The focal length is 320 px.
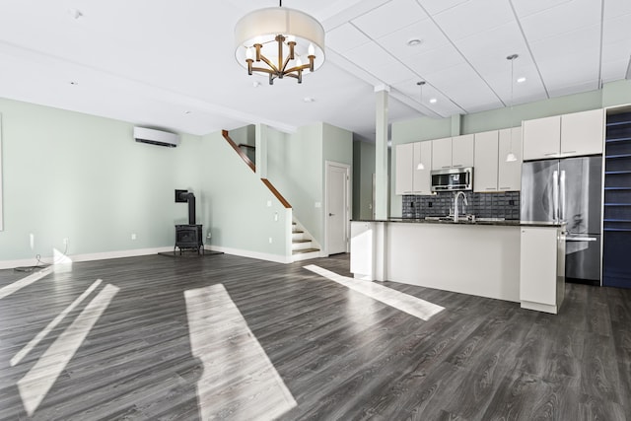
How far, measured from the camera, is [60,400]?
1834 millimetres

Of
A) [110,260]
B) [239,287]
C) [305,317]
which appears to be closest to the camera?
[305,317]

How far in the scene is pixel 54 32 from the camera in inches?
141

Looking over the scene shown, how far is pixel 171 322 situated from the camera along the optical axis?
311 cm

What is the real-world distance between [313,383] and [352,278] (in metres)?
3.08

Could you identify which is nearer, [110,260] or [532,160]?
[532,160]

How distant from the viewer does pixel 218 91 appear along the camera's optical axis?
215 inches

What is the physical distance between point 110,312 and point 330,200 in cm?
506

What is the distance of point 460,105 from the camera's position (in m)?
5.88

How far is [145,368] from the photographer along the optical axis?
2221 mm

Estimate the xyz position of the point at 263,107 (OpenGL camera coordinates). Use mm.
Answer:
(-1012, 2006, -6344)

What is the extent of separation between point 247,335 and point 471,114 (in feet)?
19.4

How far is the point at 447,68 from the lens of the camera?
437 centimetres

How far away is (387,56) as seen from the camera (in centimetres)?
405

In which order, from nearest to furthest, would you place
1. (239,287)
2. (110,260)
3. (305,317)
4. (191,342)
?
1. (191,342)
2. (305,317)
3. (239,287)
4. (110,260)

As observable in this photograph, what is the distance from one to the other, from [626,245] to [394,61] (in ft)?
13.5

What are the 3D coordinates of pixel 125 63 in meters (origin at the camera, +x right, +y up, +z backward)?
(-2.55, 1.97, -4.36)

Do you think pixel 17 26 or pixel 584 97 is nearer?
pixel 17 26

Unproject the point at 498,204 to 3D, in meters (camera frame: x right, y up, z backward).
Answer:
(3.42, 0.11, -6.06)

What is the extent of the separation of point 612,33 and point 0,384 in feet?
20.1

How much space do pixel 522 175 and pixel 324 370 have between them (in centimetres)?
472

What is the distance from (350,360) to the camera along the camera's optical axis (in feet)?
7.67

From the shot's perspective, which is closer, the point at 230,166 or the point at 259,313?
the point at 259,313
